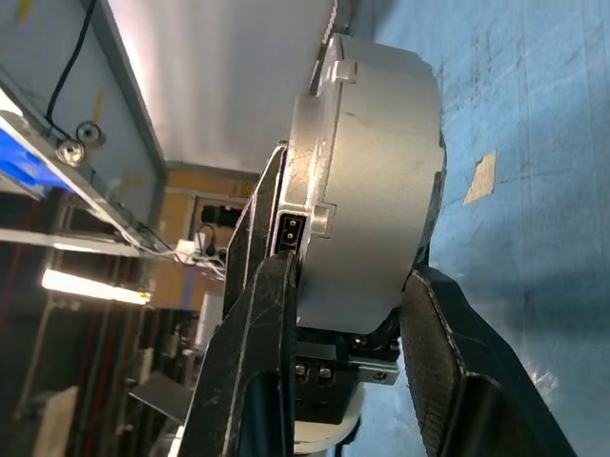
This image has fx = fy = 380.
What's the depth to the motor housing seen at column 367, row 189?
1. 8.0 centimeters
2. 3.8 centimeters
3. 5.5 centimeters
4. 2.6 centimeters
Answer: 1
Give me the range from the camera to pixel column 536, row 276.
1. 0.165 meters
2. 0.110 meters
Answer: 1
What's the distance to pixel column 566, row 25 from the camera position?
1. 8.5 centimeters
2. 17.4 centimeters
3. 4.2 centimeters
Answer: 2
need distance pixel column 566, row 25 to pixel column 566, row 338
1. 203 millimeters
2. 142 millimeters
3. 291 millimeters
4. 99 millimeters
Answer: 2
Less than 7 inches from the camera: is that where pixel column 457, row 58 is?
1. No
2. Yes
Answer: 1
